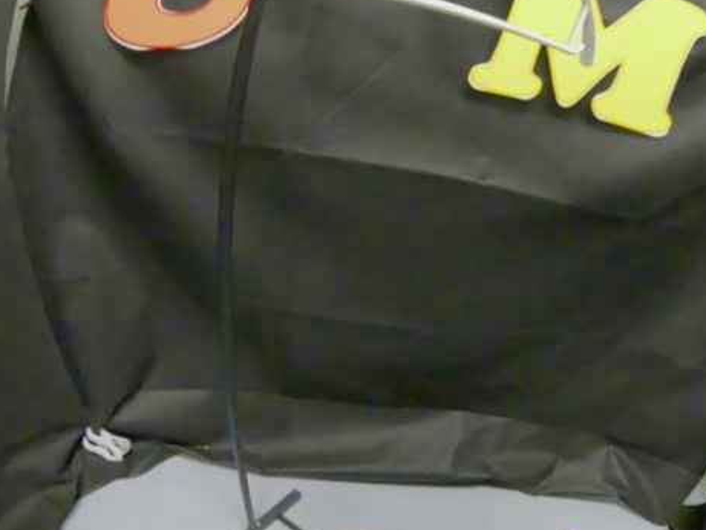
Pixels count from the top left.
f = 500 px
Q1. How far into the scene is pixel column 584, row 477, counting from the camera, in millimeters? Number only.
A1. 1032

Q2. What depth would a depth sensor at the camera report for pixel column 313, row 233, in millimeters? Number only.
A2. 756

Q3. what depth is pixel column 395, row 45 at
Use millimeters. Number only.
A3. 590

Q4. distance pixel column 187, row 109 and pixel column 356, row 37
Use millimeters. Number only.
A4. 277

Q5. Which is the closer of the two, pixel column 296, row 372 or pixel column 259, row 88?
A5. pixel column 259, row 88

Q6. Of the two, pixel column 187, row 109 and pixel column 356, row 37, which is closest to the camera?
A6. pixel column 356, row 37

